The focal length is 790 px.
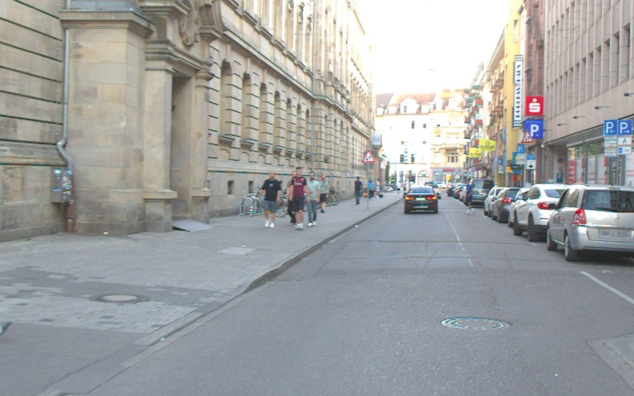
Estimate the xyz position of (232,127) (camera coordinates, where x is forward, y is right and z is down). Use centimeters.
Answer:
(3089, -327, -261)

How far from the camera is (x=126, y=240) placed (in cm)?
1725

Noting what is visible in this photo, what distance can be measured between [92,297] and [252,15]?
25.1 metres

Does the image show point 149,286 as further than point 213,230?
No

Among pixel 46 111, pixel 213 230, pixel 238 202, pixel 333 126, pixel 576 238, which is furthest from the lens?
pixel 333 126

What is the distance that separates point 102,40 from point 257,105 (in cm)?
1677

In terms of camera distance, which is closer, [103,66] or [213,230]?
[103,66]

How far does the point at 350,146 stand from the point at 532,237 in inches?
2177

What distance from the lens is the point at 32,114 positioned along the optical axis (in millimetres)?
17260

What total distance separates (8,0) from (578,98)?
32642mm

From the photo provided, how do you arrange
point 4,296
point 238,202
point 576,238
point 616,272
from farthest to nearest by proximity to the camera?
point 238,202 → point 576,238 → point 616,272 → point 4,296

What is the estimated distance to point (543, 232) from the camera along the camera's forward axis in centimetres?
2262

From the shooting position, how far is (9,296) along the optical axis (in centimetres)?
1030

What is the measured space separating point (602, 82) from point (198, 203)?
20831mm

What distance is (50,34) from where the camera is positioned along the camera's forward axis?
1795 cm

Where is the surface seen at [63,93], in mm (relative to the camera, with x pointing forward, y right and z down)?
(18666, -5915, -2335)

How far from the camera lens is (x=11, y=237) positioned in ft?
52.5

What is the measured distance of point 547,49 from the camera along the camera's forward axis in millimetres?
51776

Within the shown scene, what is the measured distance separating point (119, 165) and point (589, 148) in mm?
26769

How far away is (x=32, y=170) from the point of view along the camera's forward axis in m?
16.8

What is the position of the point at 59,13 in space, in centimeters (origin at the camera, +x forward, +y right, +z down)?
(1836, -594, -406)

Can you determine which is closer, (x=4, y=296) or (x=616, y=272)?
(x=4, y=296)

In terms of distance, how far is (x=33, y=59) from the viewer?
56.6 feet
